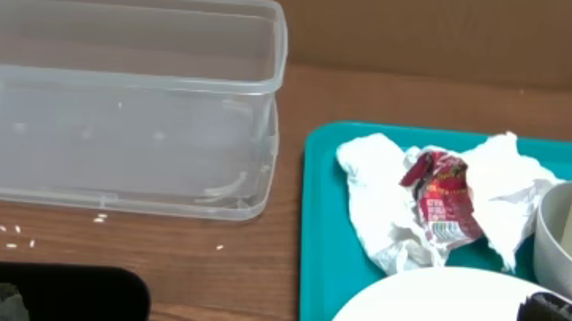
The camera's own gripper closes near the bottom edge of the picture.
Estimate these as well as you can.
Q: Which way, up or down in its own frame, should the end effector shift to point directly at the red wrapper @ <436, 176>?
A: Move the gripper down.
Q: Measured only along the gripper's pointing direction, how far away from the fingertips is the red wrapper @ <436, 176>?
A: Close to 24.3 centimeters.
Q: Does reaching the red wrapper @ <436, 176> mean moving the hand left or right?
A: Looks like right.
